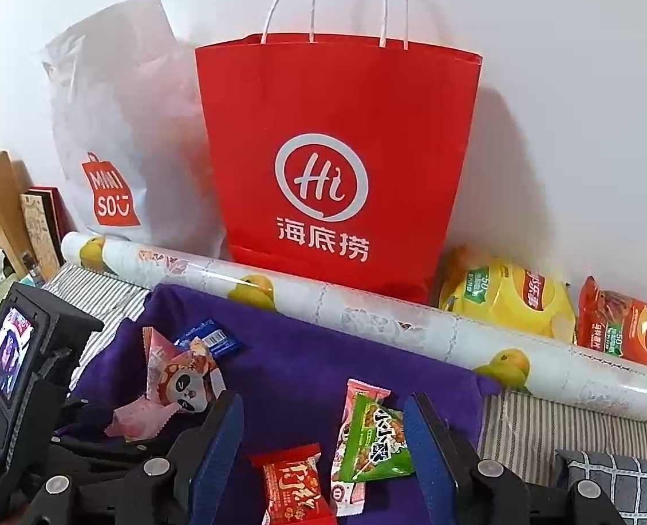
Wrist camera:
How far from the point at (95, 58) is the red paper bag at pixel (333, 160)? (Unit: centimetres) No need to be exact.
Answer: The estimated distance from the point at (95, 58) to the red paper bag at pixel (333, 160) is 25 cm.
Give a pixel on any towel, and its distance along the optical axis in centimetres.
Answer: (316, 354), 32 cm
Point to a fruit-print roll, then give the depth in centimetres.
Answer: (374, 314), 30 cm
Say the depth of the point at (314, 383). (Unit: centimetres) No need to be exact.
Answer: From the lens, the point at (314, 383) is about 31 cm away.
